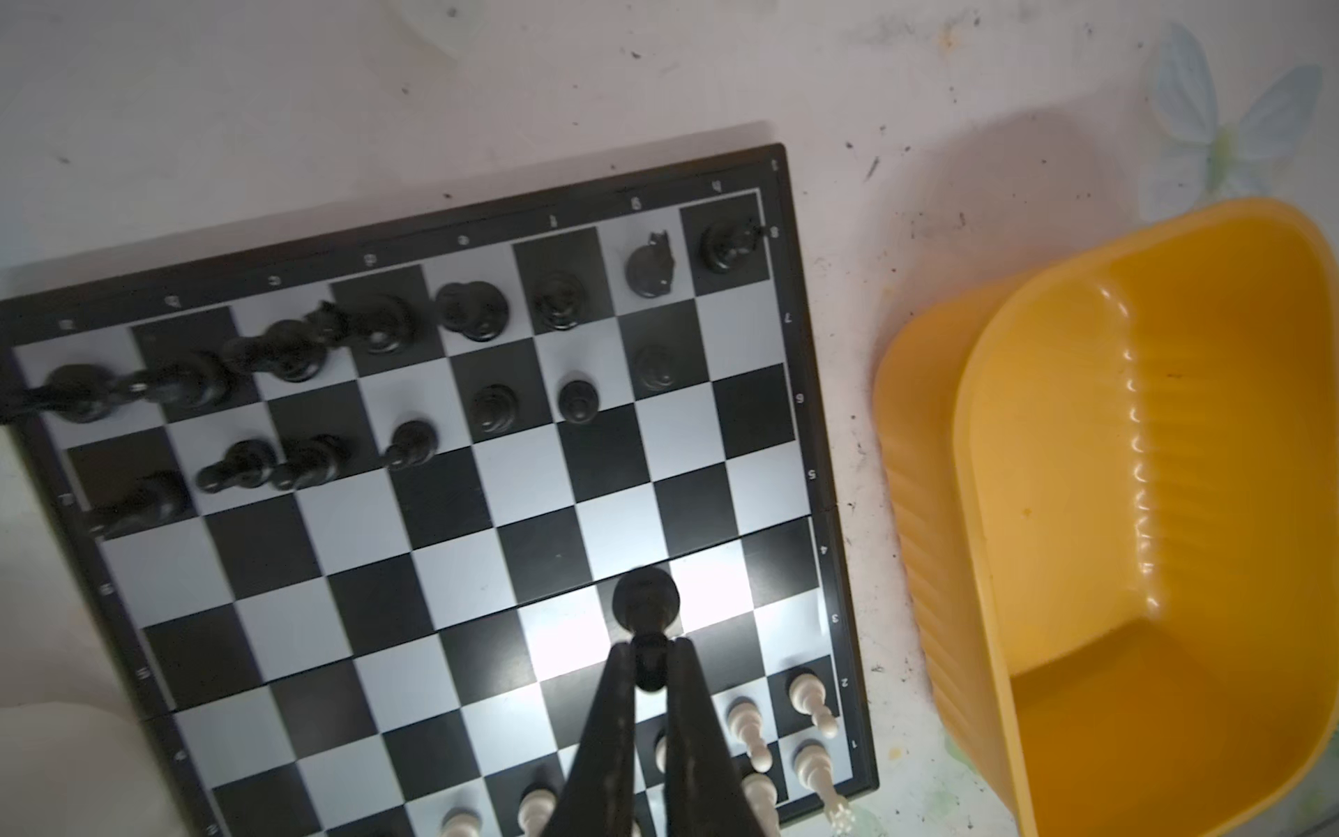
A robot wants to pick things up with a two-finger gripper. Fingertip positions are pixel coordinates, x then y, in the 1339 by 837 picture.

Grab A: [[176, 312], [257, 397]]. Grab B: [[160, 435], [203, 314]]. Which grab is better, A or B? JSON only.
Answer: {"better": "B", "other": "slips"}

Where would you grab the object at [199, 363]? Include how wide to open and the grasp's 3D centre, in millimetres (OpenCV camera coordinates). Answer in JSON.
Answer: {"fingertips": [[140, 424], [219, 329]], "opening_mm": 40, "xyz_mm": [-156, -8, 156]}

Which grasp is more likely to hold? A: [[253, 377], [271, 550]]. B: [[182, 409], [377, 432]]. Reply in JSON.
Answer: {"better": "A", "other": "slips"}

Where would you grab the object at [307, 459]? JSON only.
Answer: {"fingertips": [[153, 446], [395, 485]]}

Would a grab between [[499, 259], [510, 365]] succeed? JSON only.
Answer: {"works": false, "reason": "slips"}

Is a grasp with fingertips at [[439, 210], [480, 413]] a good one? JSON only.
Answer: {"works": false, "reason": "blocked"}

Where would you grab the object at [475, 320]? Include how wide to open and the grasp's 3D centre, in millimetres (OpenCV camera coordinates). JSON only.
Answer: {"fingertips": [[465, 388], [480, 232]], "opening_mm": 52, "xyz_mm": [-64, -30, 168]}

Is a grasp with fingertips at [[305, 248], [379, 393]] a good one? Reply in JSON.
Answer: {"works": true}

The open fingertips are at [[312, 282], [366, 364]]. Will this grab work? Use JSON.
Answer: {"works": true}

